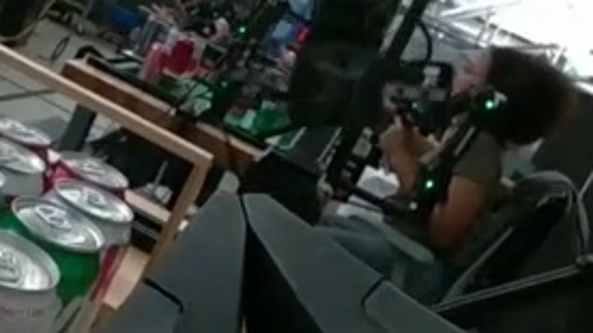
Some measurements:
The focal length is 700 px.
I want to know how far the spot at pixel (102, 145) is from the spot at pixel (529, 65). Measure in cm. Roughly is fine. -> 127 cm
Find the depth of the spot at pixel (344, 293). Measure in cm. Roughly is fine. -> 7 cm
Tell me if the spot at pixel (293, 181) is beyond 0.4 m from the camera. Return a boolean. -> true
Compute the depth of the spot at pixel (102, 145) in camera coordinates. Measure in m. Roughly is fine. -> 2.14 m
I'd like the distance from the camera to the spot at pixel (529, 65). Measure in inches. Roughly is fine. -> 81 in
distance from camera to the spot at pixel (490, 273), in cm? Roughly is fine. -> 209 cm
